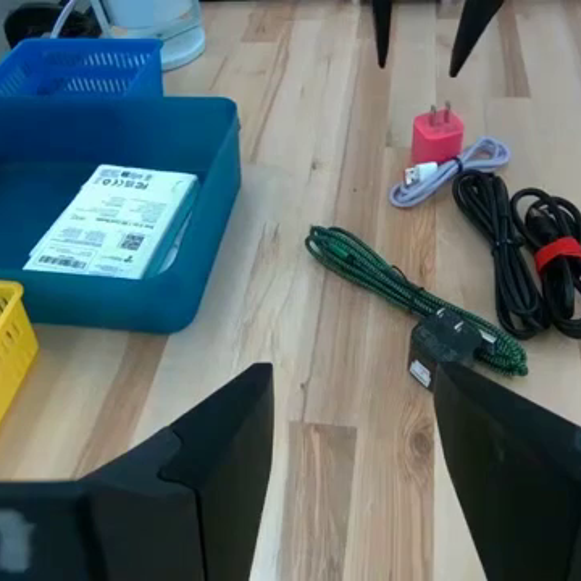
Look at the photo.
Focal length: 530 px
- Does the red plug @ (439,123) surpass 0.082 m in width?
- no
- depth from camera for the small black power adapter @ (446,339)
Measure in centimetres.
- 28.8 cm
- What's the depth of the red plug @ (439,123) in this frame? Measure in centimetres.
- 41.1 cm
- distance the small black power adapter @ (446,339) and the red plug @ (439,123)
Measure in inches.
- 8.0 in
